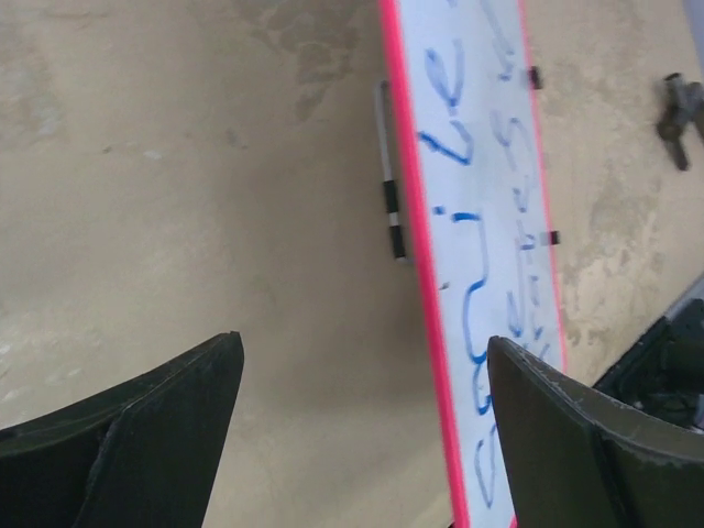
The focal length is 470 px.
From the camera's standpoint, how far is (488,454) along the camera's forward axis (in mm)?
221

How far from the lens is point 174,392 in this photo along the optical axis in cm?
10.4

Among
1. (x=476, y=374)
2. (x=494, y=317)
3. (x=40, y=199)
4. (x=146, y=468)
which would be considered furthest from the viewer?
(x=40, y=199)

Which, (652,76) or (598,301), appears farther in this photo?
(652,76)

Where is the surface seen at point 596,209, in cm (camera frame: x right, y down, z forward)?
(27.0, -6.0, 49.9)

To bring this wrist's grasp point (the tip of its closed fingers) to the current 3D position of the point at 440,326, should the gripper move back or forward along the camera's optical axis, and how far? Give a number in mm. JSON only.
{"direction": "forward", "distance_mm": 37}

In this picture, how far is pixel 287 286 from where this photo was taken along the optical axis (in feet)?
1.147

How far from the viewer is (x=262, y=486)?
1.107 ft

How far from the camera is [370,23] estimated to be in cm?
38.5

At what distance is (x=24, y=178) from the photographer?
28.6 centimetres

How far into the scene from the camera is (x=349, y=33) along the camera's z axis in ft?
1.237

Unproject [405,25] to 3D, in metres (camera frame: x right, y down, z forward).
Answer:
(0.021, -0.093, 0.183)

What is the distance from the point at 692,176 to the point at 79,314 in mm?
690

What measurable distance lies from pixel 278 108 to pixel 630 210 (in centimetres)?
41.9

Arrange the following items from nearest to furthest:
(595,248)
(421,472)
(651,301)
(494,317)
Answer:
1. (494,317)
2. (421,472)
3. (595,248)
4. (651,301)

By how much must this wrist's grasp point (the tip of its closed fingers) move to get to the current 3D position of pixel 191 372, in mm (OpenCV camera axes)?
(-40, 0, -36)

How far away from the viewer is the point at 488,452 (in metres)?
0.222

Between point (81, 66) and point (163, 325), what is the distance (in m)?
0.166

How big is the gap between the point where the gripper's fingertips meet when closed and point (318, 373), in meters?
0.219

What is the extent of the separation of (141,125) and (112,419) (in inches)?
10.71

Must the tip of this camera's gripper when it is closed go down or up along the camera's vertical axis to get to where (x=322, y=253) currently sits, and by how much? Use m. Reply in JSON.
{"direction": "up", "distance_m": 0.033}

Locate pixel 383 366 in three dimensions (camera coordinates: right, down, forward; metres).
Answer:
(0.026, 0.083, 0.382)

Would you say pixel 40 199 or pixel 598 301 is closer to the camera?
pixel 40 199

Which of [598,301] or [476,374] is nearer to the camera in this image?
[476,374]

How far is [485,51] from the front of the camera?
0.287 metres

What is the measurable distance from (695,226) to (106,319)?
67.1 centimetres

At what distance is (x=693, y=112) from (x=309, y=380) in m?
0.592
